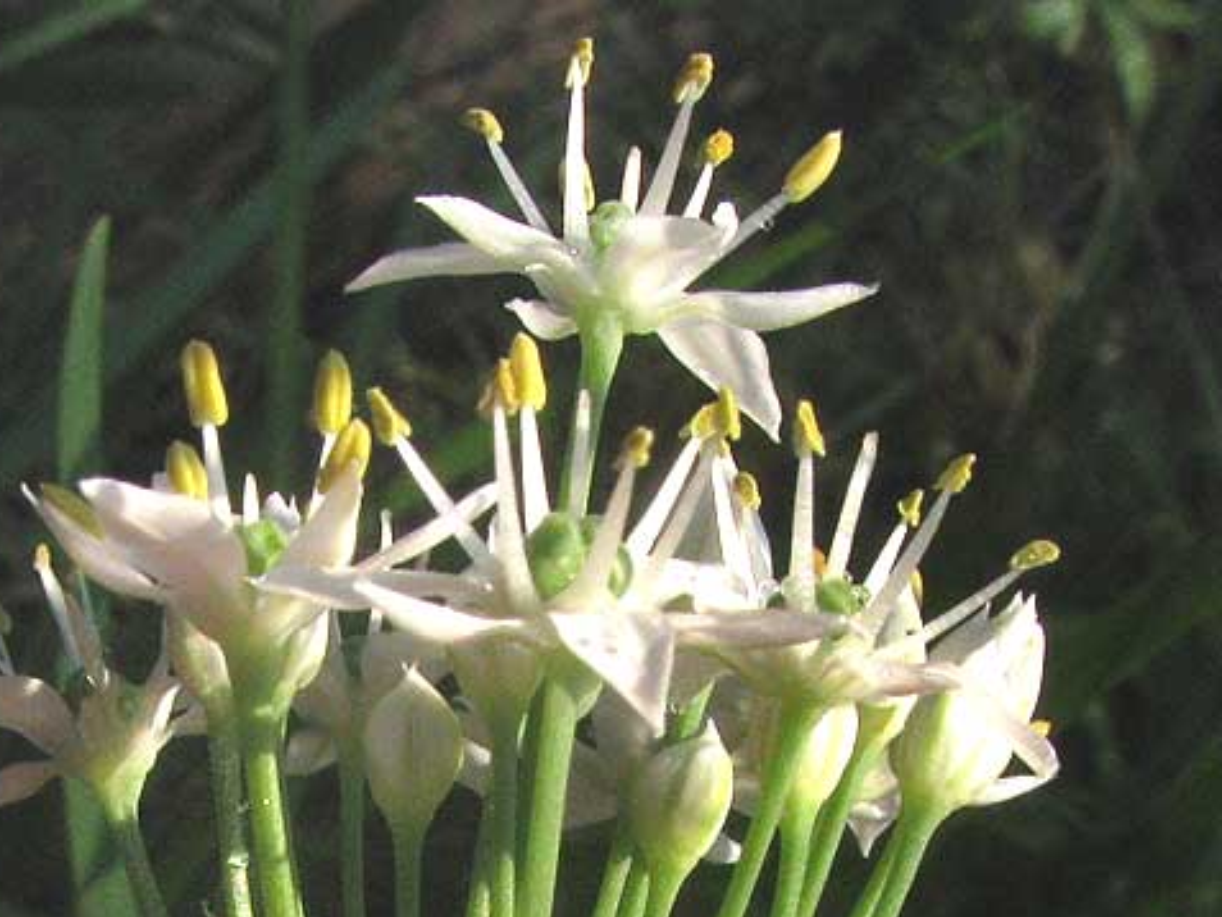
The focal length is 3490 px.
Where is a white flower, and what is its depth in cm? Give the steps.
Position in the image: (567, 572)
Edge pixels: (270, 572), (828, 618)
Span in pixels = √((828 - 270)² + (618 - 572)²) = 560 px
Real span ≈ 1.3 cm
Distance = focal length × real span / span in pixels = 3490 × 1.3 / 560 = 8.1 cm
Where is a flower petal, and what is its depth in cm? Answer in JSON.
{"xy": [774, 306], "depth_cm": 8.5}
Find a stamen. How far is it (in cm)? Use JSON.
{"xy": [577, 147], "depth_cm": 9.2}
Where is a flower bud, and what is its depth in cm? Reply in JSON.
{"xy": [979, 718], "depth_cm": 8.3}
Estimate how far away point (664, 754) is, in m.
0.08
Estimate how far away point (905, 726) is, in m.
0.08
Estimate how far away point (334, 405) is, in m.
0.08
